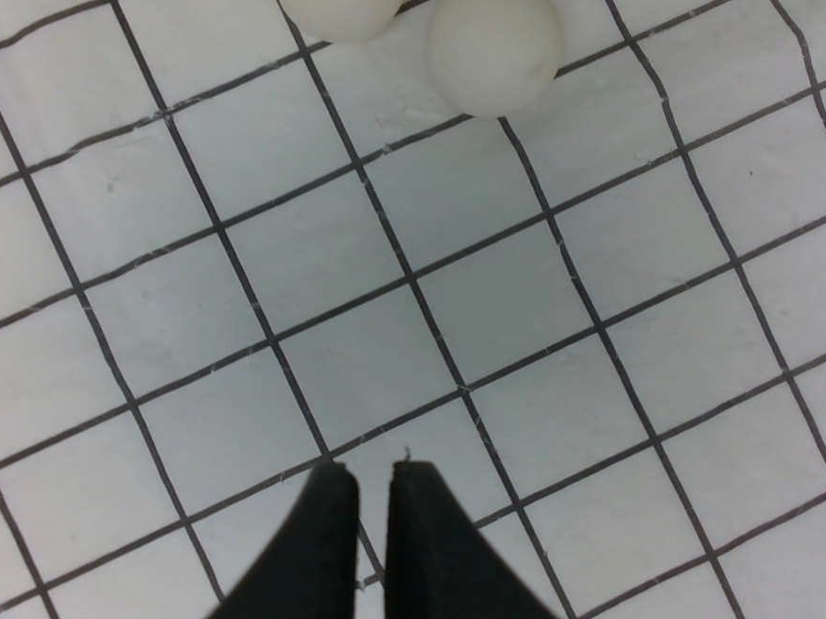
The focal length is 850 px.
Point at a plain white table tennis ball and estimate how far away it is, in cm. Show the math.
Location: (492, 31)
Edge pixels: (427, 44), (561, 44)
Size in the image = 561 - 427 = 134 px
Real size ≈ 3.8 cm
Distance from the camera = focal length · real size / size in the image = 850 · 3.8 / 134 = 24.1 cm
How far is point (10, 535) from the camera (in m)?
0.26
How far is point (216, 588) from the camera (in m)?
0.26
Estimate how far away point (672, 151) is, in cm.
27.0
